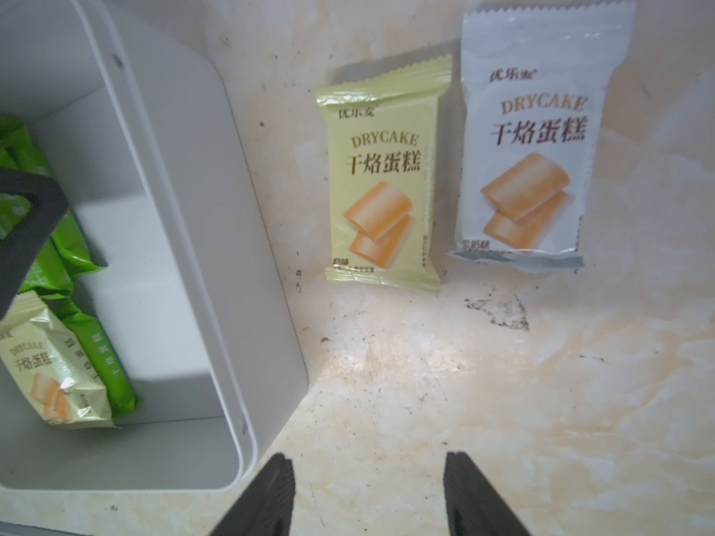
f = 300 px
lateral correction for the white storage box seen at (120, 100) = Left.
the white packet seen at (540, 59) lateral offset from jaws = Right 0.058 m.
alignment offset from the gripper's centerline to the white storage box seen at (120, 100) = Left 0.074 m / up 0.093 m.
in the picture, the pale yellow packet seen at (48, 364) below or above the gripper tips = Above.
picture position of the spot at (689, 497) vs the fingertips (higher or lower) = Lower.
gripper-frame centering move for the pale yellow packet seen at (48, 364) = Left 0.182 m / down 0.026 m.
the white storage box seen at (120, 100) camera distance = 0.089 m.
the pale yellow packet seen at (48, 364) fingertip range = 0.196 m.
